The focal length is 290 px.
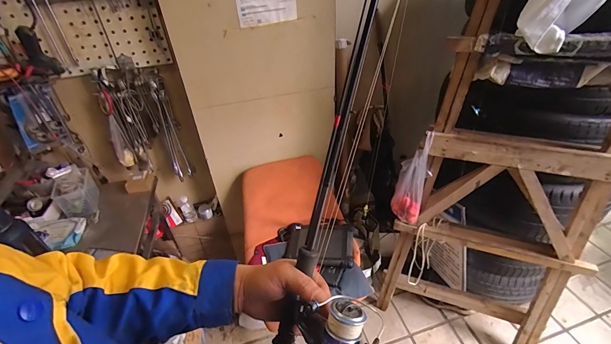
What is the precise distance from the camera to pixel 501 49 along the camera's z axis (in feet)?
2.756

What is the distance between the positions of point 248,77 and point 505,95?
0.897 meters

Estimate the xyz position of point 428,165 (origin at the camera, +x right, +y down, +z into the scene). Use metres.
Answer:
(0.456, -0.026, 1.094)

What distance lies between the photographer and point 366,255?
1.516 meters

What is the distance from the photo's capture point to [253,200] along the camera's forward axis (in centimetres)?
135.1

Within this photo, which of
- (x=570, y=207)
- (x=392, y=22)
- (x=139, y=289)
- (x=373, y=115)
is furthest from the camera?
(x=373, y=115)

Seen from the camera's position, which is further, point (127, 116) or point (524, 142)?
point (127, 116)

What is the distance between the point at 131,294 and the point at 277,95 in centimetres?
100.3

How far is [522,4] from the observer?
82.0 centimetres

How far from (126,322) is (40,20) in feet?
4.016

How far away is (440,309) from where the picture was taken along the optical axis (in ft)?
4.984

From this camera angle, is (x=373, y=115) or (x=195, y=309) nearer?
(x=195, y=309)

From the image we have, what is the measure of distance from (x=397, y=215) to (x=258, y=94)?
761mm

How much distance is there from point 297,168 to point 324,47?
529 millimetres

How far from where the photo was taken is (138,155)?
1287 mm

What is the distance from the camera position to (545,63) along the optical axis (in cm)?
83.4

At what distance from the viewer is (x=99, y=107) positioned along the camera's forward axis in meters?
1.162

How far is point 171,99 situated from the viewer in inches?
47.79

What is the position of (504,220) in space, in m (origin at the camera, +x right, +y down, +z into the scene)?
(0.813, 0.200, 1.203)

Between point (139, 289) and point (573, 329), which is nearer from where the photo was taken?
point (139, 289)

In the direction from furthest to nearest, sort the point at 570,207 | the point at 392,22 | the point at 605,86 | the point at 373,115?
the point at 373,115 → the point at 392,22 → the point at 570,207 → the point at 605,86

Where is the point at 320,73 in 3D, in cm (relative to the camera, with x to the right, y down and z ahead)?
(6.3, -41.3, 123.4)

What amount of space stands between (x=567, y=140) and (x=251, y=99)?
112.9cm
